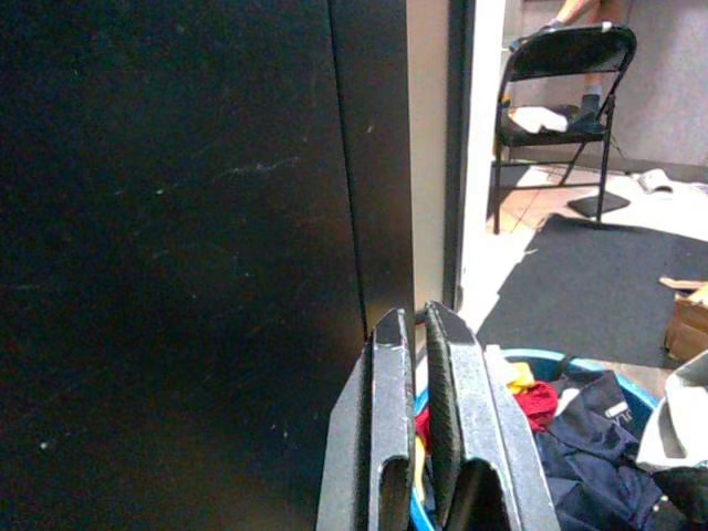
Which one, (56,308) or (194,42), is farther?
(194,42)

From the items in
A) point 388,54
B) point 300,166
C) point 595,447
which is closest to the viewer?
point 300,166

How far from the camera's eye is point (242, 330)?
0.253 m

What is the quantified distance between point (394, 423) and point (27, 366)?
5.73 inches

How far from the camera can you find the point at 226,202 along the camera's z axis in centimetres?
22.0

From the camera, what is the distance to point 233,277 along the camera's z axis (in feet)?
0.777

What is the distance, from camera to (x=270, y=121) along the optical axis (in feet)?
0.764

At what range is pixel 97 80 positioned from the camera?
0.153 meters

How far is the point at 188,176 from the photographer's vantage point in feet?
0.644

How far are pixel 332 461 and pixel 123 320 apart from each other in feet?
0.483

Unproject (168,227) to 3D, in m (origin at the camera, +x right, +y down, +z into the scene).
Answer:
(-0.080, -0.017, 0.194)

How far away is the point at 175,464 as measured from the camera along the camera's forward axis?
23.0 cm

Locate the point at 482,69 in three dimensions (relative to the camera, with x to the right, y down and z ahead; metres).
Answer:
(0.331, -0.515, 1.178)

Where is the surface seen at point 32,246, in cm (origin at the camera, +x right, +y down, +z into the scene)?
(-10.6, -0.7, 14.8)

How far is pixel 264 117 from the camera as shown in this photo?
229mm

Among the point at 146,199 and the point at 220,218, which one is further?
the point at 220,218

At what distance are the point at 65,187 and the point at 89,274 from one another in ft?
0.109

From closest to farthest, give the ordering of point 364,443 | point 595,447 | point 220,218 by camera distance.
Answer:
1. point 364,443
2. point 220,218
3. point 595,447

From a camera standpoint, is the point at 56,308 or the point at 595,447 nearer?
the point at 56,308

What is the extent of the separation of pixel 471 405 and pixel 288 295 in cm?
21.8

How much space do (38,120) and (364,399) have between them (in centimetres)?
13.7

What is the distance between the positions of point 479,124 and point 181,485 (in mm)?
1229

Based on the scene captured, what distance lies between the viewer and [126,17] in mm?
156
